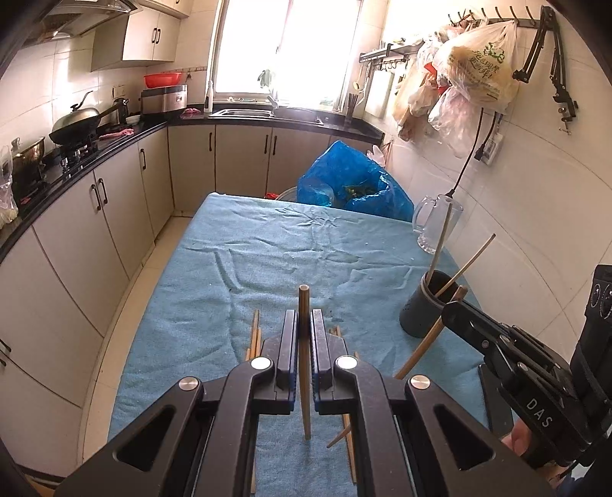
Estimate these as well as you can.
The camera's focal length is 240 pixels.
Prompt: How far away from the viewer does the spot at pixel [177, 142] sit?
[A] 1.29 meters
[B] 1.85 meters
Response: A

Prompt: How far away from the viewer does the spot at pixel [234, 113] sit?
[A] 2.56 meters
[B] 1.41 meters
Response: B

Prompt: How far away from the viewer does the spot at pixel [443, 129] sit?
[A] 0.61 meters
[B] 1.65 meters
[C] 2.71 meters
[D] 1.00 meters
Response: A

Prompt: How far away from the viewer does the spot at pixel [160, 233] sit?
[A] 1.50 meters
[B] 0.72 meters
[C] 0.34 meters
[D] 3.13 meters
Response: A

